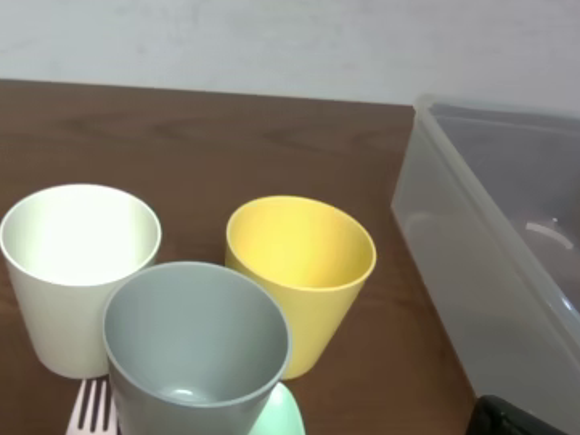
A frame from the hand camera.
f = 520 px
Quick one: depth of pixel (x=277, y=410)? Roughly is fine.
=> about 27 centimeters
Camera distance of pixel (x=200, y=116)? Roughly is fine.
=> about 55 centimeters
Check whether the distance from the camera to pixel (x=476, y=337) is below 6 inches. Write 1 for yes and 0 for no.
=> 0
